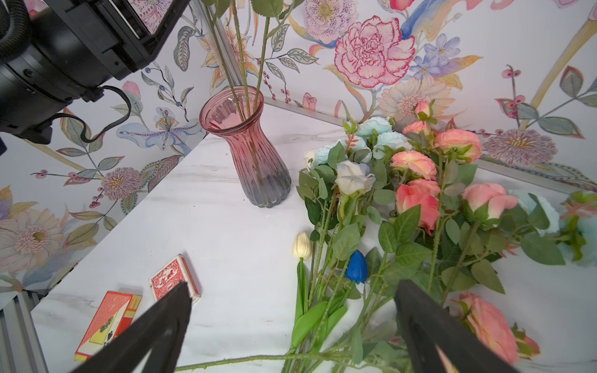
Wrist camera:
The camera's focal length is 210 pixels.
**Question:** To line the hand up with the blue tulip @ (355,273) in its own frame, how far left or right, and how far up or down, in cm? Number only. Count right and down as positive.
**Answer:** [9.6, 17.5]

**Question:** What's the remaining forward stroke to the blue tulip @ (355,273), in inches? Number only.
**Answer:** 6.4

